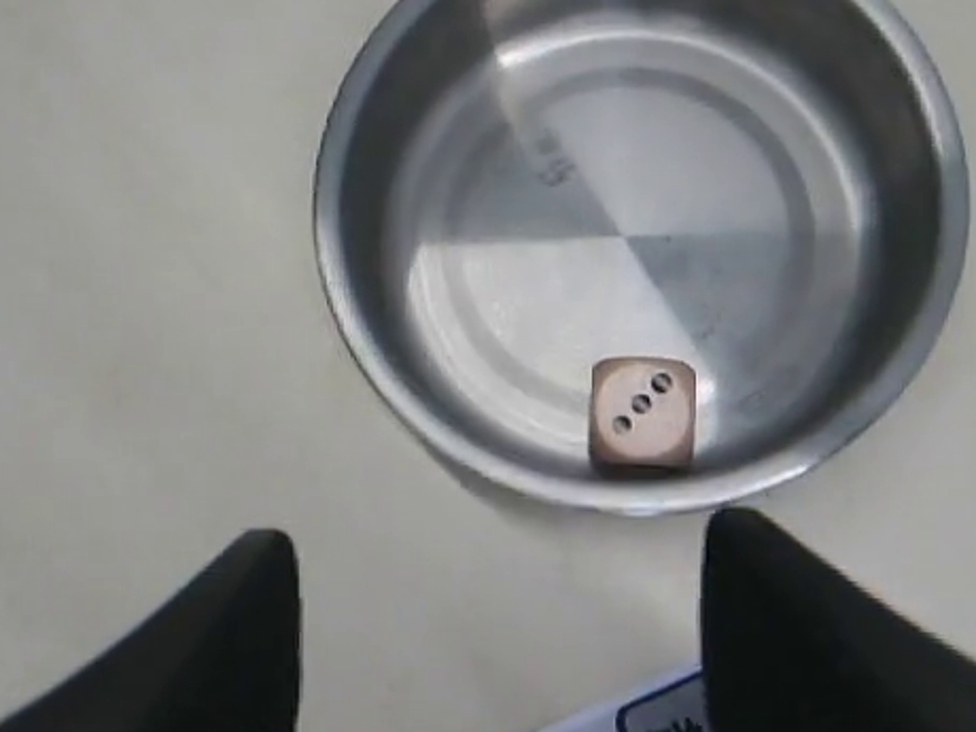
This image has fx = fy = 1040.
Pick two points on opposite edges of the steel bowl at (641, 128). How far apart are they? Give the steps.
True size ≈ 17.4 cm
Edges: (317, 207), (966, 207)
Size in pixels = 966 - 317 = 649 px
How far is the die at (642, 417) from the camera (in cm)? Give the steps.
True size ≈ 3.0 cm
Edges: (642, 357), (642, 465)
Size in pixels = 465 - 357 = 108 px
Distance from the camera = focal length × true size / size in pixels = 1040 × 3.0 / 108 = 28.9 cm
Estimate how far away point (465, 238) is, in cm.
33.5
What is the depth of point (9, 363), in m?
0.347
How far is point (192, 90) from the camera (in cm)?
36.2
